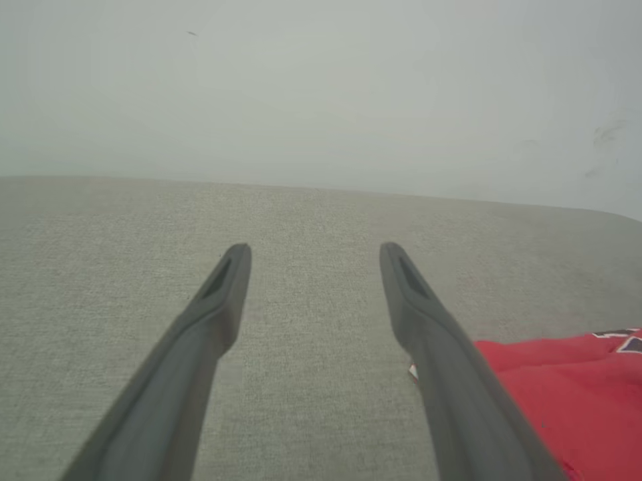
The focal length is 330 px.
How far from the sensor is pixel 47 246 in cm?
26.9

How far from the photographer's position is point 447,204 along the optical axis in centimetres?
45.0

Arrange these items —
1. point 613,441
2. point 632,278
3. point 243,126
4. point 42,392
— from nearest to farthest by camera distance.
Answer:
point 42,392, point 613,441, point 632,278, point 243,126

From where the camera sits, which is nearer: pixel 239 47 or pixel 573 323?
pixel 573 323

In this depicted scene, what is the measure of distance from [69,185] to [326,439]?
38.7 centimetres

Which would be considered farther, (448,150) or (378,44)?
(448,150)

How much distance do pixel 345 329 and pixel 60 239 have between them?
0.828ft

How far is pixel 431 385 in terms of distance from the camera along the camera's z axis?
6.9 centimetres

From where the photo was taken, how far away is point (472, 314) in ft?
0.87

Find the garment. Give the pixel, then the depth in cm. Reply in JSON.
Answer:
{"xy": [569, 407], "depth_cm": 21.2}

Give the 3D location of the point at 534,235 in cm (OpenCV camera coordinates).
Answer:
(26.9, -0.6, 40.2)

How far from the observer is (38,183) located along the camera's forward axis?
0.37 meters

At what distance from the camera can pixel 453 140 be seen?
616 millimetres

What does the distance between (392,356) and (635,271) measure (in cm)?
35.4

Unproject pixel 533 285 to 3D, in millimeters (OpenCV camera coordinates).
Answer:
(206, 44, 310)

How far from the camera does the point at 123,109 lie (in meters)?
0.51

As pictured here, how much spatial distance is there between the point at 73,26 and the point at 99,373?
501mm

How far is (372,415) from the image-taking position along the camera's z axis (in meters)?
0.19
